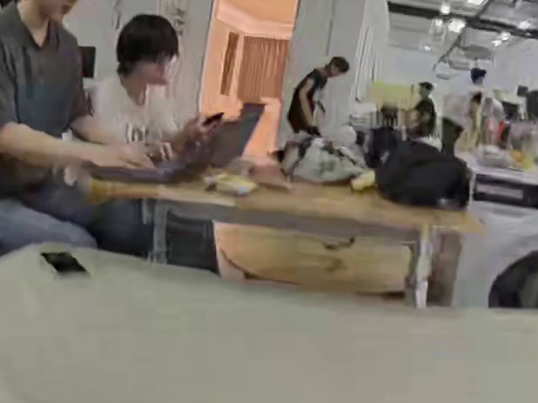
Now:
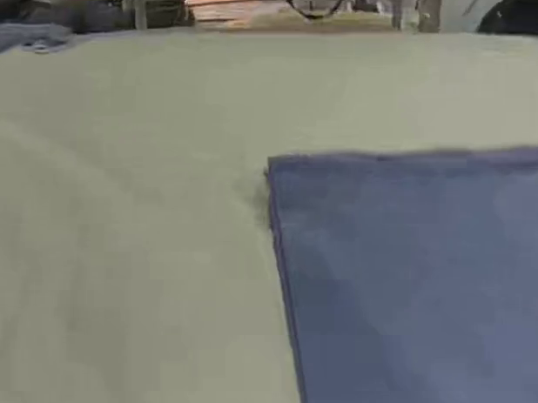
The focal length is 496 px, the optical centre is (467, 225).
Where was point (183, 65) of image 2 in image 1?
[203, 355]
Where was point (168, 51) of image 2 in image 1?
[187, 320]
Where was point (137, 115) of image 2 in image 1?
out of view
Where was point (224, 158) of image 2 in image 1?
out of view
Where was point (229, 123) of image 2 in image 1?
out of view
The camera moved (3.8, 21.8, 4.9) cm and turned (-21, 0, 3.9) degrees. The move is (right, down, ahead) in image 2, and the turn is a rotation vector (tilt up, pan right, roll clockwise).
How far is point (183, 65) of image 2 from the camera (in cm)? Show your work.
Match in image 1: (203, 355)
Lens distortion: too large to triangulate
Depth by eye: about 66.6 cm
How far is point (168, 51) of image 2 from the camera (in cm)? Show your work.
Match in image 1: (187, 320)
Lens distortion: too large to triangulate
Depth by eye: about 74.6 cm
